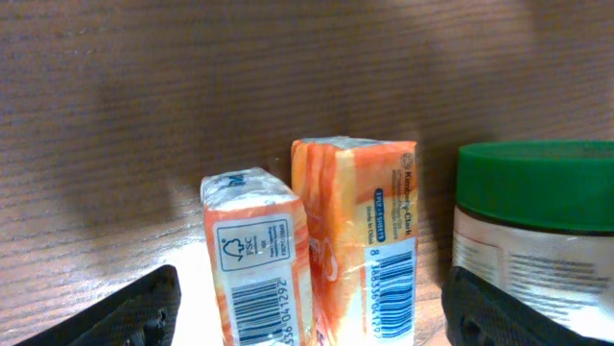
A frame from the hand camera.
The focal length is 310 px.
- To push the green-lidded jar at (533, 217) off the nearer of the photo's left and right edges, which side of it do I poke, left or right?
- Left
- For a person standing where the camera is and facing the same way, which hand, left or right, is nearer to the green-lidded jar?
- Right
